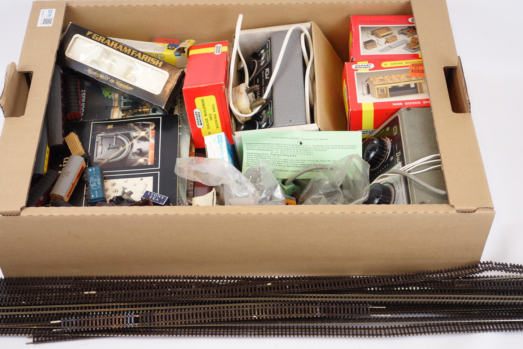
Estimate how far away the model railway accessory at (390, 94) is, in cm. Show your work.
Edge pixels: (343, 97), (429, 97)
True span ≈ 11.6 cm
Apparent span = 429 - 343 = 86 px
Focal length ≈ 930 px
Distance from the camera = focal length * true span / apparent span = 930 * 11.6 / 86 = 125.4 cm
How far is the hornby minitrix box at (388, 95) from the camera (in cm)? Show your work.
Edge pixels: (344, 102), (428, 90)
True span ≈ 11.4 cm
Apparent span = sqrt((428 - 344)^2 + (102 - 90)^2) = 85 px
Distance from the camera = focal length * true span / apparent span = 930 * 11.4 / 85 = 124.7 cm
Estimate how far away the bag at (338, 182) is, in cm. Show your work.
Edge pixels: (300, 194), (368, 194)
True span ≈ 8.5 cm
Apparent span = 368 - 300 = 68 px
Distance from the camera = focal length * true span / apparent span = 930 * 8.5 / 68 = 116.2 cm
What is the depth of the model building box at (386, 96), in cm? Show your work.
Edge pixels: (343, 101), (428, 91)
True span ≈ 11.5 cm
Apparent span = sqrt((428 - 343)^2 + (101 - 91)^2) = 86 px
Distance from the camera = focal length * true span / apparent span = 930 * 11.5 / 86 = 124.4 cm
